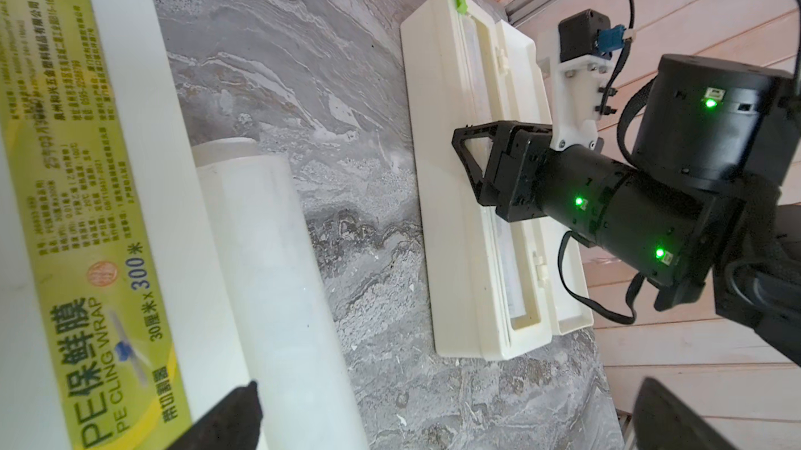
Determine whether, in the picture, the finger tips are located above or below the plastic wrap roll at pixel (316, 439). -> above
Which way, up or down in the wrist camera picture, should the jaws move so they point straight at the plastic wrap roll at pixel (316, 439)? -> down
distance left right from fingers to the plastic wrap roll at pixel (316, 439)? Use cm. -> 6.2 left
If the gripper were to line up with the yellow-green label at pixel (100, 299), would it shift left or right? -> left
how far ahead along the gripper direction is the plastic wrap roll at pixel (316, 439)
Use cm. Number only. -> 5.0
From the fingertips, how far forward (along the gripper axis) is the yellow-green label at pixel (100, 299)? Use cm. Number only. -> 3.3
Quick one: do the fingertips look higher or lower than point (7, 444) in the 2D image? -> higher
